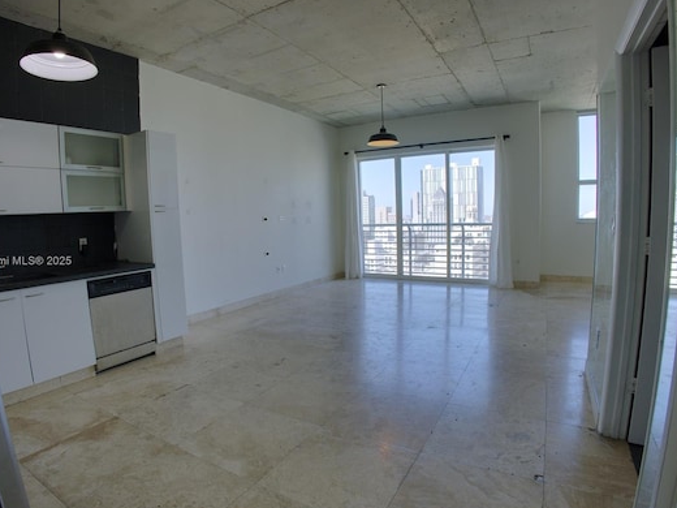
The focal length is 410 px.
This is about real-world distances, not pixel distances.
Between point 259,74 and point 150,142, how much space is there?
174cm

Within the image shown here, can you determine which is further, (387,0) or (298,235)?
(298,235)

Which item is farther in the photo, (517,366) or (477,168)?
(477,168)

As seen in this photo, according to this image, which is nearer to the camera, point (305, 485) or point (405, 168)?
point (305, 485)

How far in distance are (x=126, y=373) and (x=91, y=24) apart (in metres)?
3.00

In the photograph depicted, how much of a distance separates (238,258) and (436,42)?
3610 millimetres

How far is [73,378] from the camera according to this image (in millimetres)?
3276

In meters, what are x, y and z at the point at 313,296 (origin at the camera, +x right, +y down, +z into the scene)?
(-0.41, 0.68, 6.57)

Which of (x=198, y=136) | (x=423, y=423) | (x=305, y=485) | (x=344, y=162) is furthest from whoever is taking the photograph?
(x=344, y=162)

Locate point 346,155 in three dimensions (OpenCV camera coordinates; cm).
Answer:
(15, -191, 808)

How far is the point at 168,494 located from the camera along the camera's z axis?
193cm

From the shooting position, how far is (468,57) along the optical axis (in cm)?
469

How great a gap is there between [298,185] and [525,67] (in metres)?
3.71

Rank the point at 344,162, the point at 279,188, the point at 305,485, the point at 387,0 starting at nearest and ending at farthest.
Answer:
1. the point at 305,485
2. the point at 387,0
3. the point at 279,188
4. the point at 344,162

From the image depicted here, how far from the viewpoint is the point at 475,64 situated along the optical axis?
16.1ft

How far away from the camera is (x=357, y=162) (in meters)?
8.09

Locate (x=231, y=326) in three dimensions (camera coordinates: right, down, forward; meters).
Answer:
(-1.30, 0.87, 4.91)

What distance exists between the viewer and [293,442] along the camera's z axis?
237 centimetres

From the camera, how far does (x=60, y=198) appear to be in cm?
340

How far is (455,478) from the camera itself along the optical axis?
6.67ft

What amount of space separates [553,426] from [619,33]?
2.21 meters

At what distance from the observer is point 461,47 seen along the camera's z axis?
4.38 metres

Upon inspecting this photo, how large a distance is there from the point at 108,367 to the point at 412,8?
13.2 feet
